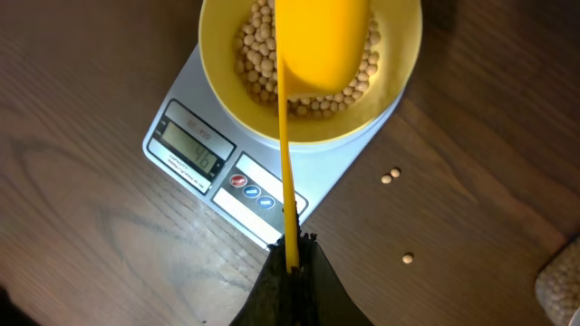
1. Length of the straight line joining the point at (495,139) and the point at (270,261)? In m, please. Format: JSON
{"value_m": 0.223}
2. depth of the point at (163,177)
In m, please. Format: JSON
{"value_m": 0.275}
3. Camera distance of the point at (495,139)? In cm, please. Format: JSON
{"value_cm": 22.4}
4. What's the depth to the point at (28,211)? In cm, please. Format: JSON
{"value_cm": 30.5}
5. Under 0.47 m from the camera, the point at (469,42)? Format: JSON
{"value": true}
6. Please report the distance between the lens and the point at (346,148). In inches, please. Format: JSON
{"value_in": 8.7}
